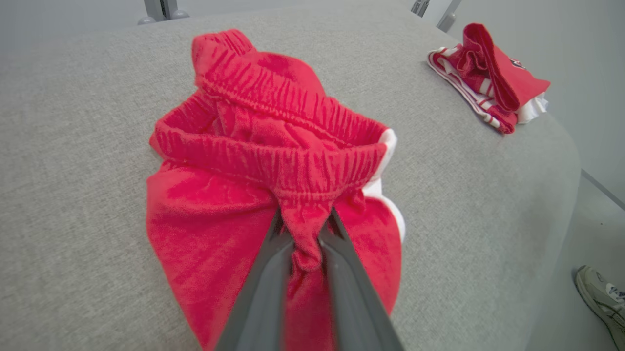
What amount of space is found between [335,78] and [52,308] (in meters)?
0.293

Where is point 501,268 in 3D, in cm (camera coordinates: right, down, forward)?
(17.1, 7.4, 20.9)

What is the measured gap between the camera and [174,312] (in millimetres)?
124

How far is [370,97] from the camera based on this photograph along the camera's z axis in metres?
0.279

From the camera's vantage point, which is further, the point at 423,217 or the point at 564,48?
the point at 564,48

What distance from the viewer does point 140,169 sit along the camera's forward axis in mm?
155

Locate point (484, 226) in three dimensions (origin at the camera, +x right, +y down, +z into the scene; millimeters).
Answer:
(169, 39, 229)

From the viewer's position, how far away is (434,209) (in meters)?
0.221

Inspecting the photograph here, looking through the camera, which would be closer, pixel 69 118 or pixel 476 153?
pixel 69 118

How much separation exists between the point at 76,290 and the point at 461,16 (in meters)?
1.218

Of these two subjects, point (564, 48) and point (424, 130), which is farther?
point (564, 48)

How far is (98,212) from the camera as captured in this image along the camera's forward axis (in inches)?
5.34

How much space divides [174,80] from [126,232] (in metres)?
0.142

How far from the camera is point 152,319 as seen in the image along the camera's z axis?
120mm

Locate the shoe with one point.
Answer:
(603,298)

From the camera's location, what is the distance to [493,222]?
236mm

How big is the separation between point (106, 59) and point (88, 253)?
181 millimetres

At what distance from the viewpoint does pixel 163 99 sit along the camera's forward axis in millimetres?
192
